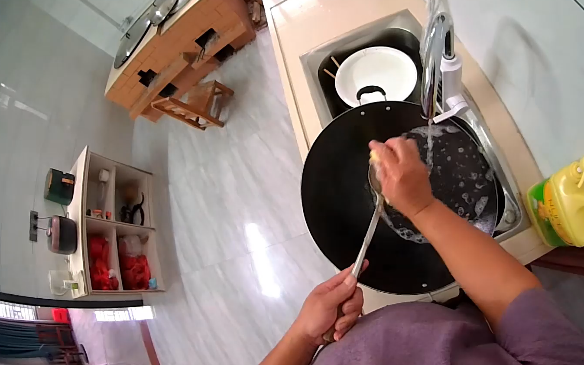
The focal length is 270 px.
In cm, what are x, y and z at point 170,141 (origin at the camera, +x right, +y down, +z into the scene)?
(-113.7, -36.3, 227.8)

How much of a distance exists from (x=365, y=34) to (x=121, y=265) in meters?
2.533

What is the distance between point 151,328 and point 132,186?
1374 millimetres

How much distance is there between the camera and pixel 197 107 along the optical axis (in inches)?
74.92

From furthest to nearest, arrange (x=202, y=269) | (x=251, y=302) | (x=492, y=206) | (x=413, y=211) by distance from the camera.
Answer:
1. (x=202, y=269)
2. (x=251, y=302)
3. (x=492, y=206)
4. (x=413, y=211)

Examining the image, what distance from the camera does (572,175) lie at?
0.767 feet

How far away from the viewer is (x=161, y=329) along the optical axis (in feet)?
6.478

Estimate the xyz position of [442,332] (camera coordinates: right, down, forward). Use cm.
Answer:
(17.9, 19.4, 25.7)

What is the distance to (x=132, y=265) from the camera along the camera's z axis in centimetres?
194.5

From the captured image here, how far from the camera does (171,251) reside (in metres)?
2.077

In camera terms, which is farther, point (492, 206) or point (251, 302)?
point (251, 302)

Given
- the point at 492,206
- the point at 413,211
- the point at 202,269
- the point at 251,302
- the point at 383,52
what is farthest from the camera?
the point at 202,269

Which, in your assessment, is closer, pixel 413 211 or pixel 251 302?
pixel 413 211

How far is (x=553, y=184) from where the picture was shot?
27.8 centimetres

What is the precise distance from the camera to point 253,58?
202.7 cm

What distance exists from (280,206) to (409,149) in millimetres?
1123

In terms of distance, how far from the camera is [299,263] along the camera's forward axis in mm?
1398

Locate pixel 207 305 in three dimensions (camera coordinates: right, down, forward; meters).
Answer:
(-0.663, 0.899, 1.766)

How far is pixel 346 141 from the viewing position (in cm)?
60.3

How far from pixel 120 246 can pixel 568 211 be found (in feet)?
9.048

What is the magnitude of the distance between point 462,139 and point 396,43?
358 mm

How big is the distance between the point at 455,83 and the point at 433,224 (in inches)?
12.22

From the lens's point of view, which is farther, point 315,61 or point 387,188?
point 315,61
